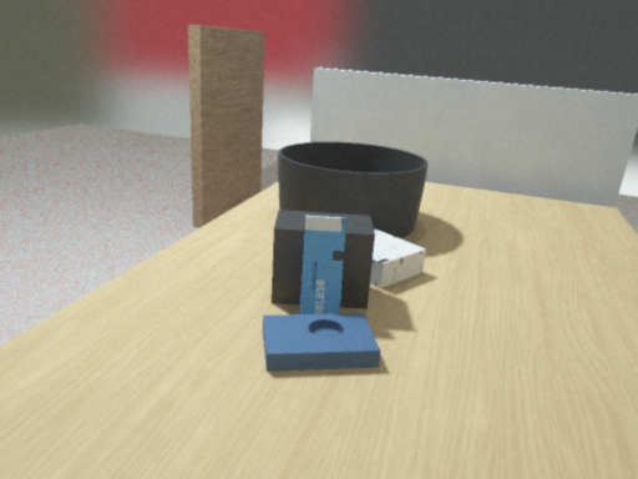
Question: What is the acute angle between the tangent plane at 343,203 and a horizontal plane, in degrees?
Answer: 87 deg

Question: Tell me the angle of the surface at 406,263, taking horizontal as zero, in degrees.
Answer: 89 deg

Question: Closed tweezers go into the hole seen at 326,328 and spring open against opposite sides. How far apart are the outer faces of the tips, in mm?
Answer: 34 mm

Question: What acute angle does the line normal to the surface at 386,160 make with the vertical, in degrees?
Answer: 88 deg

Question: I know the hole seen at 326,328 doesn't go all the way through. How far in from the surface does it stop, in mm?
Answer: 8 mm

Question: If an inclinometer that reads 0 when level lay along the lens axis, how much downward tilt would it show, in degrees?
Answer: 21 deg

